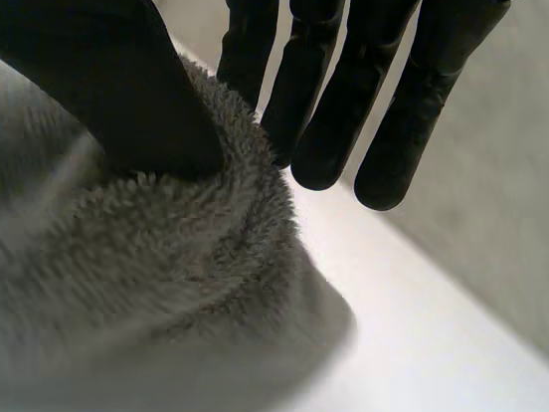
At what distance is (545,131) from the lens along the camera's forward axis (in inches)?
20.79

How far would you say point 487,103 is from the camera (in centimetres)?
55.9

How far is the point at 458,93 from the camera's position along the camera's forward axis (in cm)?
57.5

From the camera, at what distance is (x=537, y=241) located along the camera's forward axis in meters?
0.546

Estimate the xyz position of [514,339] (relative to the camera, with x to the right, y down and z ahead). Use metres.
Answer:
(0.304, 0.170, 0.508)

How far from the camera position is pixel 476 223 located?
1.908 feet

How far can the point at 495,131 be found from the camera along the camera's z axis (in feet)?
1.829

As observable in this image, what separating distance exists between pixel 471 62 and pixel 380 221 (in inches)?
10.28

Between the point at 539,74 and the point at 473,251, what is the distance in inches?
10.07

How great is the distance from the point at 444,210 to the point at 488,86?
18.7cm

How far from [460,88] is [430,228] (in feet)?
0.697

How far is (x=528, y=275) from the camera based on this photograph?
21.88 inches

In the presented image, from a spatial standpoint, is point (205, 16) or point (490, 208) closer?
point (490, 208)

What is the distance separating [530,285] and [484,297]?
0.060 meters

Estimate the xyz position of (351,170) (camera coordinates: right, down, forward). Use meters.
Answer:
(0.130, -0.060, 0.669)

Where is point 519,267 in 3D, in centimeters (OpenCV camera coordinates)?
(34.3, 8.6, 56.0)

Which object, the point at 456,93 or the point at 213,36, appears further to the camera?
the point at 213,36

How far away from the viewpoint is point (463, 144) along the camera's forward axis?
1.903ft

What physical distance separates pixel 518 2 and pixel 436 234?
13.22 inches

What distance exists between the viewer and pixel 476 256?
1.923ft
